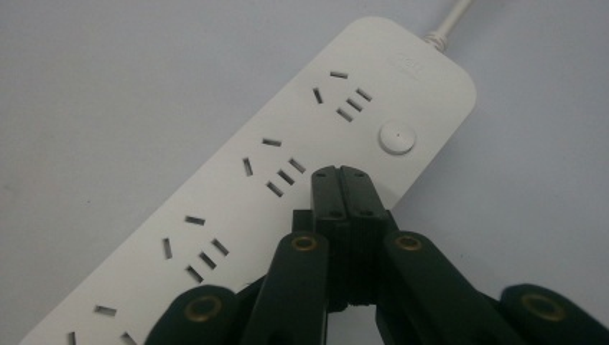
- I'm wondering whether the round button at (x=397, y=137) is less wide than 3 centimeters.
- yes
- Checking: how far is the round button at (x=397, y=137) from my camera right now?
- 12.4 centimeters
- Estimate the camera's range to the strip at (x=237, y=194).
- 12.0 centimeters
